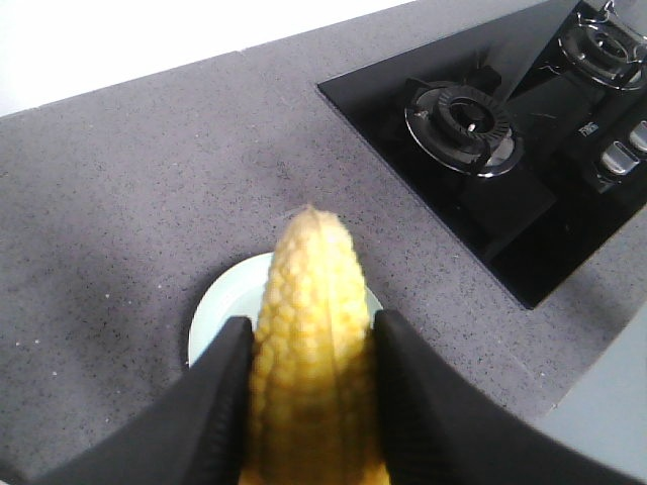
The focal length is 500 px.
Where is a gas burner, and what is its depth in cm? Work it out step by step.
Pixel: (457, 123)
Edge pixels: (405, 109), (522, 148)
Apparent size = sqrt((522 - 405)**2 + (148 - 109)**2) = 123 px
Actual size ~ 17.0 cm
Depth = focal length * actual size / apparent size = 500 * 17.0 / 123 = 69.1 cm
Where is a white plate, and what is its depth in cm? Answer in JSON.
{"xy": [235, 293], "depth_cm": 46.4}
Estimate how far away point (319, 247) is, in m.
0.107
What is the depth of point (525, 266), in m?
0.589
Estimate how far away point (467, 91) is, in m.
0.711
